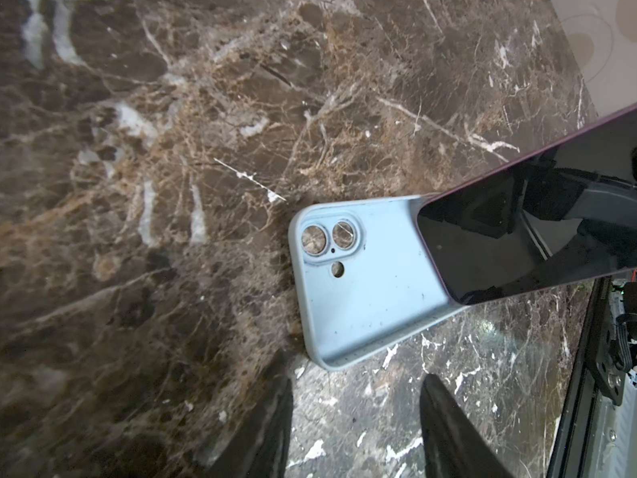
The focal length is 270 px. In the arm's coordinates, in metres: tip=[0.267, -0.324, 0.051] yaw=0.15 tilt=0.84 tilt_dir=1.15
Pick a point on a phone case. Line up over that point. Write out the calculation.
Phone case: at (365, 309)
Spot straight below the gripper: (308, 368)
Gap right in the image ≈ 0.031 m
Gap up in the image ≈ 0.025 m
Image right, in the arm's axes = (cos(yaw), sin(yaw)) = (cos(0.15), sin(0.15)) = (0.989, 0.149)
Image up, in the arm's axes = (-sin(yaw), cos(yaw)) = (-0.149, 0.989)
Move = gap right · image right + gap up · image up = 0.031 · (0.989, 0.149) + 0.025 · (-0.149, 0.989) = (0.027, 0.029) m
Target = tip + move = (0.267, -0.324) + (0.027, 0.029) = (0.294, -0.295) m
Length of the move = √(0.027² + 0.029²) = 0.040 m
Already lined up (within 0.02 m)? 0.040 ≥ 0.02, so no
